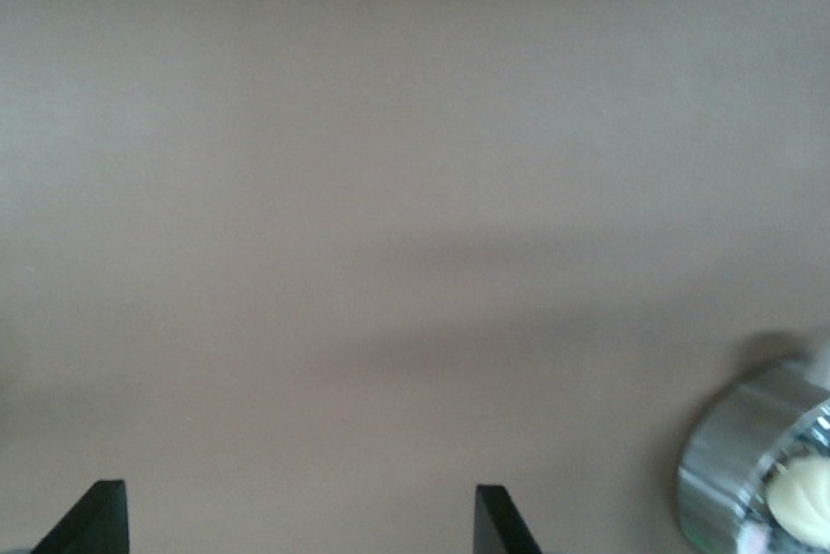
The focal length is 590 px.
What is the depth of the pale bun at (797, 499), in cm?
53.9
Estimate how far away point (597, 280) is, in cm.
51.1
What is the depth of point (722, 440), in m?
0.52
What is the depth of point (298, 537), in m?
0.53
